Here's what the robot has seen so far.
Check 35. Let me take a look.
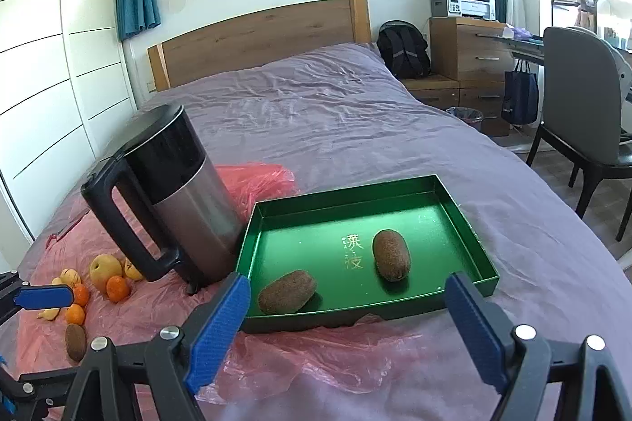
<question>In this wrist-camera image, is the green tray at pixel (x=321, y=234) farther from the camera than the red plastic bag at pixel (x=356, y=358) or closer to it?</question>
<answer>farther</answer>
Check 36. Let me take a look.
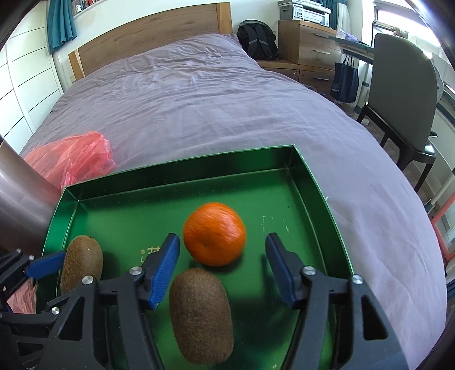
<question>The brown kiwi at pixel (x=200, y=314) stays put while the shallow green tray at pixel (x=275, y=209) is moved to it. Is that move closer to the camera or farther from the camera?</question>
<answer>closer</answer>
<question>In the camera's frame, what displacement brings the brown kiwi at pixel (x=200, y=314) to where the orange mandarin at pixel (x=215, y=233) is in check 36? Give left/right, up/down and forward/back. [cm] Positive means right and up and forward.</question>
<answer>+0.7, +4.2, +3.2</answer>
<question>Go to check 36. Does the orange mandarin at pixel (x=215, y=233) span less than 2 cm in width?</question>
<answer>Nope.</answer>
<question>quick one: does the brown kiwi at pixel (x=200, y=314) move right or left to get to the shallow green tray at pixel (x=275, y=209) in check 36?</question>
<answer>right</answer>
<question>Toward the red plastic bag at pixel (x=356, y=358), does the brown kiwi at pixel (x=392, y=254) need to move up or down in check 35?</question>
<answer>down</answer>
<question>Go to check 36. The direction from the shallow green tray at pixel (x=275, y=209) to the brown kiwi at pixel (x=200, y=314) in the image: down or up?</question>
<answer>down</answer>
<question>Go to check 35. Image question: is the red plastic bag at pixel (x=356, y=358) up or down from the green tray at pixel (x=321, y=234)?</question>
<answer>down</answer>
